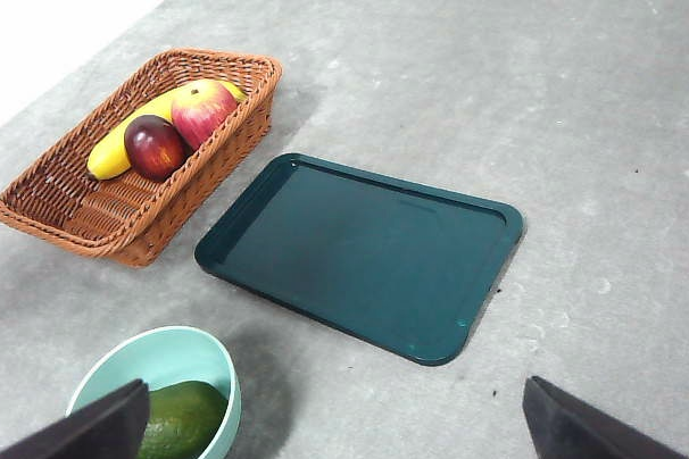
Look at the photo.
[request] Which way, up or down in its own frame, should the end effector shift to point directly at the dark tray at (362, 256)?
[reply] Down
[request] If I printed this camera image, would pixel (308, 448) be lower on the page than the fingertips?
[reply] Yes
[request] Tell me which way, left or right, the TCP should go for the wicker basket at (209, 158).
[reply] Left
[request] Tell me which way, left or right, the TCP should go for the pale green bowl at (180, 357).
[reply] Left
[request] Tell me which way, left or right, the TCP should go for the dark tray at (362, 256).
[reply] Right
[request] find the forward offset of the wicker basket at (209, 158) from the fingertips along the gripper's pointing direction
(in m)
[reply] Approximately 0.41 metres
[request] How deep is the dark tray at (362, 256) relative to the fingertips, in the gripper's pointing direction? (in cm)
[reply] Approximately 31 centimetres
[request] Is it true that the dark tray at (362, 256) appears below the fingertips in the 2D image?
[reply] No
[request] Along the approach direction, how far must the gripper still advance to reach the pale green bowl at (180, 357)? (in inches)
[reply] Approximately 9 inches
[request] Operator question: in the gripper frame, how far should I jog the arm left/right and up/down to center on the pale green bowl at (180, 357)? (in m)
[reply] Left by 0.12 metres, down by 0.13 metres
